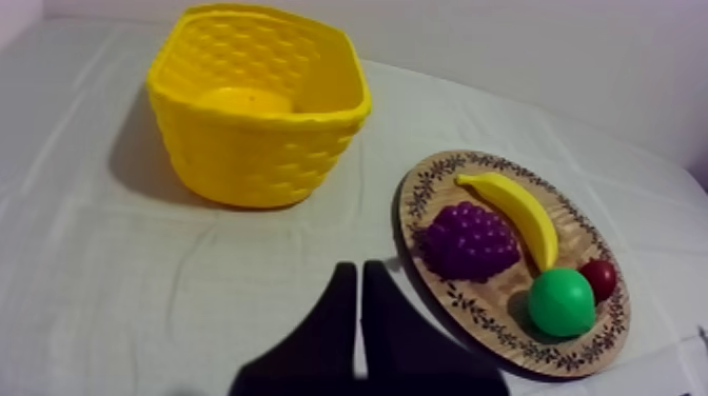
What's farther from the viewpoint: the banana at pixel (516, 214) or the small red fruit at pixel (601, 278)? -> The farther one is the banana.
How far off is pixel (64, 99) from whoever took this picture? -> Roughly 0.398 meters from the viewpoint.
How far is it from pixel (329, 36) over to the small red fruit at pixel (601, 278)? -> roughly 0.416 meters
Which would the camera see as farther away: the board at pixel (427, 184) or the pear at pixel (561, 301)? -> My answer is the board.
distance from camera to pixel (112, 84)? -> About 0.441 meters.
How far is pixel (293, 61) to the board at pixel (427, 184)? -> Approximately 0.221 meters.
Pixel (143, 155) or pixel (293, 61), which one's closer? -> Pixel (143, 155) is the nearer one.
If I'm looking through this camera, how far away is pixel (102, 327)? -> Somewhere near 0.244 meters.
